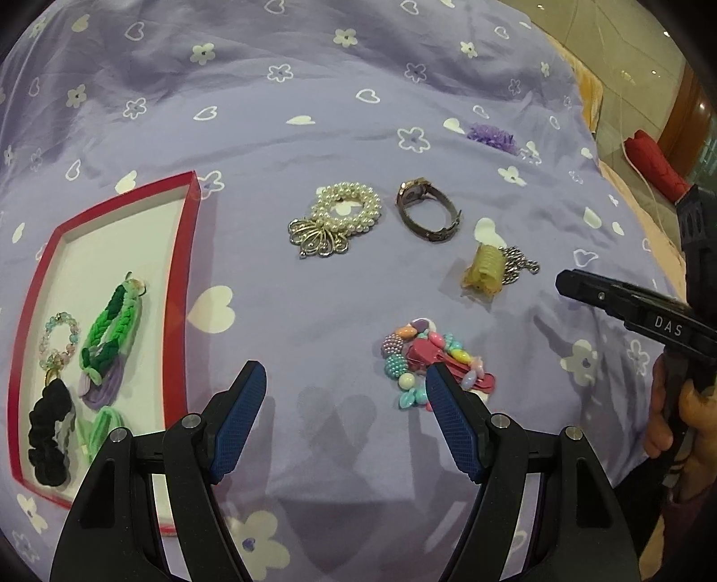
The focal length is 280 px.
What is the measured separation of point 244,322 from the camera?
170 millimetres

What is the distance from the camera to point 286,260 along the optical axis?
201 mm

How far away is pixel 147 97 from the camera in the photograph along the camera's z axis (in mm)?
266

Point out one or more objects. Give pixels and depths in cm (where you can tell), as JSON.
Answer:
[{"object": "purple pompom scrunchie", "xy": [493, 134], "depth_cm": 30.9}, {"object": "red-rimmed white tray", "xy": [186, 250], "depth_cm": 18.9}, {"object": "silver chain", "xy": [520, 264]}, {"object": "wristwatch", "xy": [426, 210], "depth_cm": 24.1}, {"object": "black scrunchie", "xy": [46, 440]}, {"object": "bead bracelet", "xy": [58, 337]}]

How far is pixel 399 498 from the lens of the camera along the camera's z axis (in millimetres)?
114

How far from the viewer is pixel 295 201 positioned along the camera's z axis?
23.4 cm

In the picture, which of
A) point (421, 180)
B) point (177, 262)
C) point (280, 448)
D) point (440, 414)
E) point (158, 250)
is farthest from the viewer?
point (421, 180)

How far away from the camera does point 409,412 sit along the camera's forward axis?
0.143 meters

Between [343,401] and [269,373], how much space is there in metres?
0.045

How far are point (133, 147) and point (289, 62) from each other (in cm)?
28.0

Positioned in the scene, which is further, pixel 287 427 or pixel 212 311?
pixel 212 311

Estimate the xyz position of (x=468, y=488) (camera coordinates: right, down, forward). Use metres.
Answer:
(0.069, 0.109, 0.116)

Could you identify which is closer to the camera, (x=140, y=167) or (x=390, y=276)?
(x=390, y=276)

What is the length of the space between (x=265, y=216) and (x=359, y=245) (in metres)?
0.085

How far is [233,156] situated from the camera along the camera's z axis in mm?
265

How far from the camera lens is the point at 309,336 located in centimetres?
16.9

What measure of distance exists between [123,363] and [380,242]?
21.6cm

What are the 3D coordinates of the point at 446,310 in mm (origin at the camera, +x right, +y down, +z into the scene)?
(71, 11, 187)
